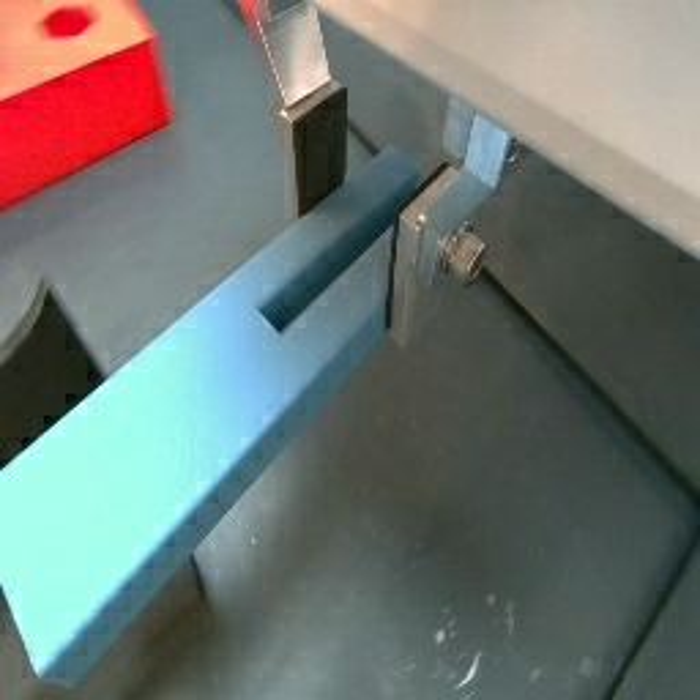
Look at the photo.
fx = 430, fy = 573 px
[request] Give me the depth of the surface at (474,313).
[reply] 0.260 meters
[request] camera to the surface at (531,173) distance pls
[reply] 0.247 meters
[request] Give me the depth of the surface at (34,45).
[reply] 0.273 meters
[request] How far away from the viewer does the surface at (69,622) sit?
[reply] 0.087 meters
